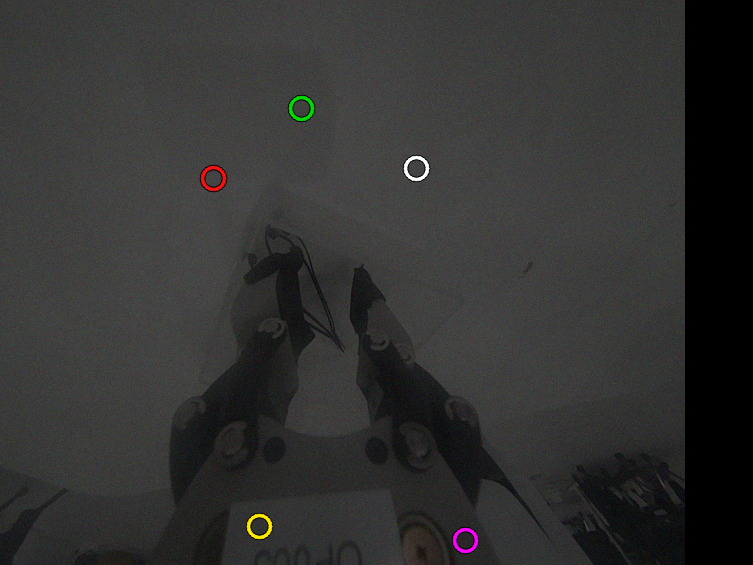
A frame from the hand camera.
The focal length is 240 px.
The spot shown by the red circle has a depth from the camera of 10.7 cm.
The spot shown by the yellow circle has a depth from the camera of 4.8 cm.
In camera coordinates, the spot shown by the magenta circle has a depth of 4.7 cm.
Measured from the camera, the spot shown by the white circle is 11.2 cm away.
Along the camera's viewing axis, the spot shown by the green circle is 9.6 cm out.
